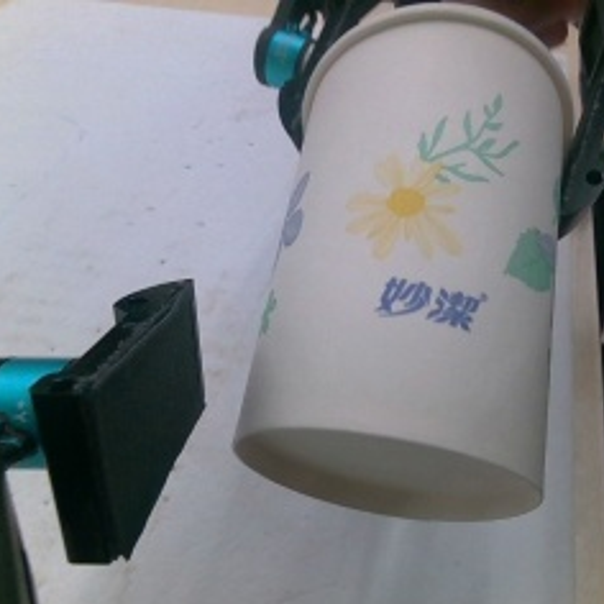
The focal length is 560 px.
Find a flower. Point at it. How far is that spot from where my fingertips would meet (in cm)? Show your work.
Where the fingertips would meet: at (407, 337), depth: about 11.2 cm
Flower: at (403, 213), depth: about 8.2 cm
Forward = object depth - fingertip depth = 8.2 - 11.2 = -3.0 cm
Right of the fingertips: about -0.4 cm
Down from the fingertips: about -2.0 cm
Distance = sqrt(forward^2 + right^2 + down^2) = sqrt((-3.0)^2 + (-0.4)^2 + (-2.0)^2) = 3.6 cm
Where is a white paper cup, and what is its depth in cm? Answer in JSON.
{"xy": [390, 423], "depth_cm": 7.1}
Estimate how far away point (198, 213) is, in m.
0.303
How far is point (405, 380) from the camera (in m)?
0.073
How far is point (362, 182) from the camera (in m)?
0.088
